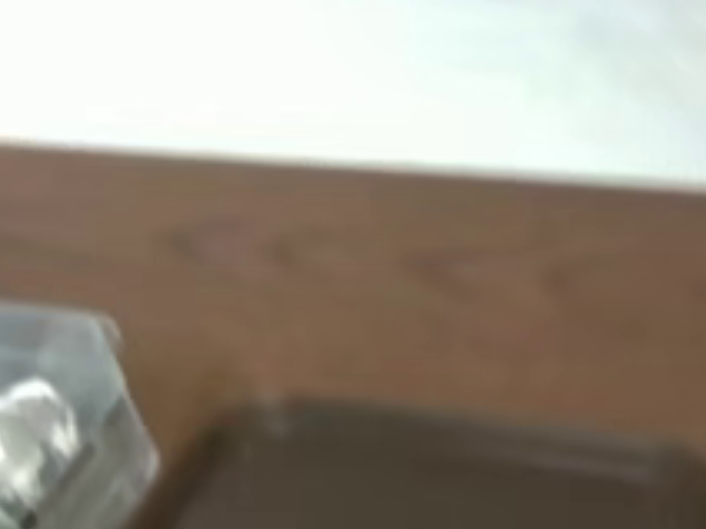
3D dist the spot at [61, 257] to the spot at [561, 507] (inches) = 18
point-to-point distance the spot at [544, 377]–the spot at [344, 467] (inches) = 5
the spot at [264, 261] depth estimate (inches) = 31
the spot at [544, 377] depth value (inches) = 24
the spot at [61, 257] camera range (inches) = 33
